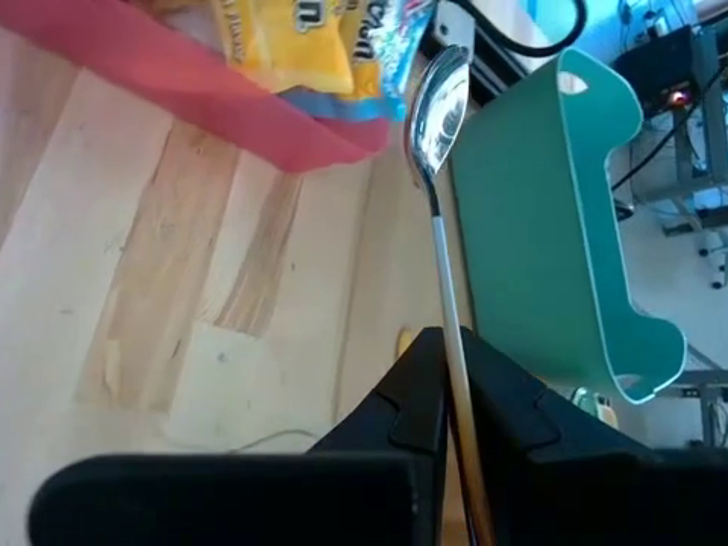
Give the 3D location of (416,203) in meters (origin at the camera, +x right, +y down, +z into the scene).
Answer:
(0.043, -0.055, 0.397)

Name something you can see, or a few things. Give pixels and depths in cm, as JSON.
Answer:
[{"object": "metal spoon", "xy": [436, 93], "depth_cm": 12.3}]

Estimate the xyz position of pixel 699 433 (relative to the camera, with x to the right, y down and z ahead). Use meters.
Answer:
(2.219, 1.061, 3.070)

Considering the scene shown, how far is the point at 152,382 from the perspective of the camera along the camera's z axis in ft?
0.819

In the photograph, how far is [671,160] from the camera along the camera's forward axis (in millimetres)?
3034

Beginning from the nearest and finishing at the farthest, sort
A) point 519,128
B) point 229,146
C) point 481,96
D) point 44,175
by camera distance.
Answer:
1. point 44,175
2. point 229,146
3. point 519,128
4. point 481,96

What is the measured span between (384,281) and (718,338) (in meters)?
4.424

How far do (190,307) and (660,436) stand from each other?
10.301 ft

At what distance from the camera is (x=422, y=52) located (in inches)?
16.89

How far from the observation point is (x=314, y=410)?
306 millimetres

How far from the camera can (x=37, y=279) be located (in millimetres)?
226

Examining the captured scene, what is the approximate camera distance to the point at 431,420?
0.217 feet

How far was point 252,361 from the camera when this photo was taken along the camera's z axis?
28.5cm

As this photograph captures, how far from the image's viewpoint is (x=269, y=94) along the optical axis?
0.788 ft

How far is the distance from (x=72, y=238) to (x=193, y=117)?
0.291 ft

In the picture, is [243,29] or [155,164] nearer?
[243,29]

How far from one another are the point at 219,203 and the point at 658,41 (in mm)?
3674

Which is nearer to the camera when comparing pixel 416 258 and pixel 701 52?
pixel 416 258
